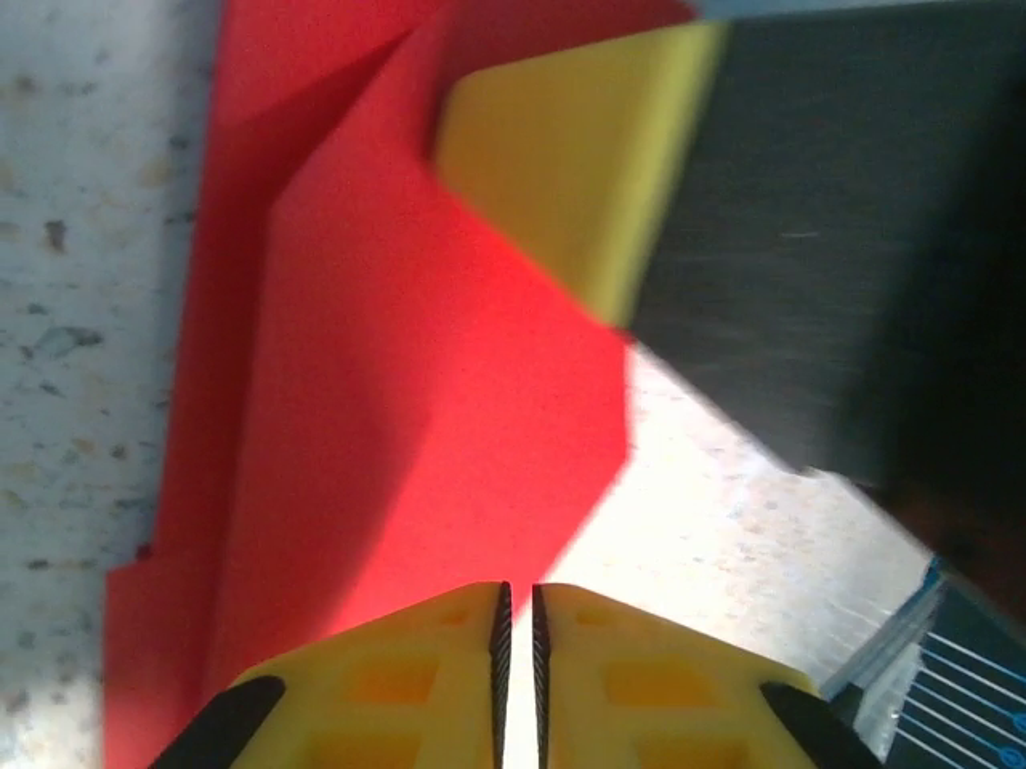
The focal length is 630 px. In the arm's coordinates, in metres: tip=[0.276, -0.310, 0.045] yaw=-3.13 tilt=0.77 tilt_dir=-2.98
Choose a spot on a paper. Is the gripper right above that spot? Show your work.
Paper: at (419, 402)
Where the gripper would land: (409, 530)
Offset right in the picture ≈ 0.003 m
Offset up in the picture ≈ 0.024 m
Picture right, in the arm's axes = (cos(yaw), sin(yaw)) = (cos(-3.13), sin(-3.13)) = (-1.000, -0.012)
Picture up, in the arm's axes = (-sin(yaw), cos(yaw)) = (0.012, -1.000)
Move = offset right · picture right + offset up · picture up = 0.003 · (-1.000, -0.012) + 0.024 · (0.012, -1.000) = (-0.003, -0.024) m
New position = tip + move = (0.276, -0.310) + (-0.003, -0.024) = (0.273, -0.334) m
Distance to move = √((-0.003)² + (-0.024)²) = 0.024 m
Lined up (within 0.02 m)? 0.024 ≥ 0.02, so no
